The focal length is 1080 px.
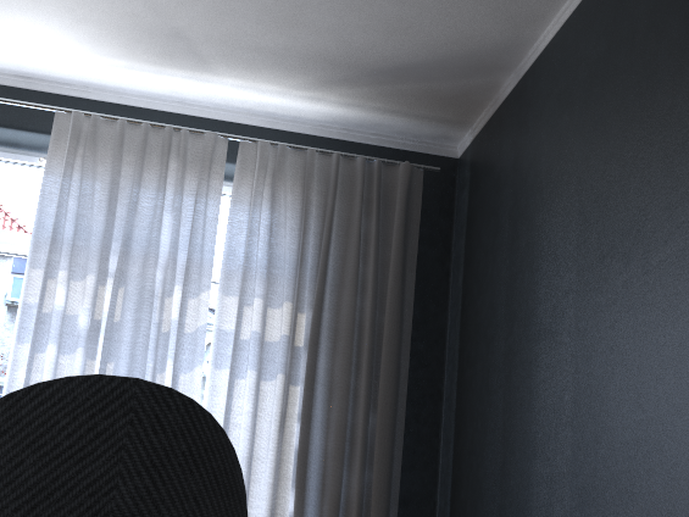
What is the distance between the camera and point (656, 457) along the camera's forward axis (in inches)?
122

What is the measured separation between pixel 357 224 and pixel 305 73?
759 millimetres

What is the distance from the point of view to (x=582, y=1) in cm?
429

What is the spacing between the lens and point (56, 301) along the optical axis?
488 centimetres

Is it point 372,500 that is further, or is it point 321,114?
point 321,114

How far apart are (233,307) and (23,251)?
1.13 meters

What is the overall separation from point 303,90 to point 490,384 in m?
1.70

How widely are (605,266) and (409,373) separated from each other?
5.95 feet

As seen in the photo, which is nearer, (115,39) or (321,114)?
(115,39)

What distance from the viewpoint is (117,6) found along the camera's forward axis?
184 inches

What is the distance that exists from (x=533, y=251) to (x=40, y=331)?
7.15ft

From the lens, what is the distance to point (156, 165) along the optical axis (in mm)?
5184

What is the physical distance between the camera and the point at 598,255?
374cm

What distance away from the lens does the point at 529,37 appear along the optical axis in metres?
4.67

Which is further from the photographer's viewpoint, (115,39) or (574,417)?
(115,39)

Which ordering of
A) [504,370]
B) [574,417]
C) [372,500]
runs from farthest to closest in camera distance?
[372,500] → [504,370] → [574,417]

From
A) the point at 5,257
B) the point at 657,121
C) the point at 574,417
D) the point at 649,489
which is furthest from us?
the point at 5,257

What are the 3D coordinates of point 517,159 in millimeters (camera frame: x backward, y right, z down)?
(-4762, 749, -429)

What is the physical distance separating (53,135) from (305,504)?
2.10 metres

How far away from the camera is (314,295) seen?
5147 mm

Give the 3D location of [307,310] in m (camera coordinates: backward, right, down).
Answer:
(-5.12, -0.17, 0.25)

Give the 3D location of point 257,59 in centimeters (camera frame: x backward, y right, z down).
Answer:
(-501, -40, -91)

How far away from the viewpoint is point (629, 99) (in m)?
3.69
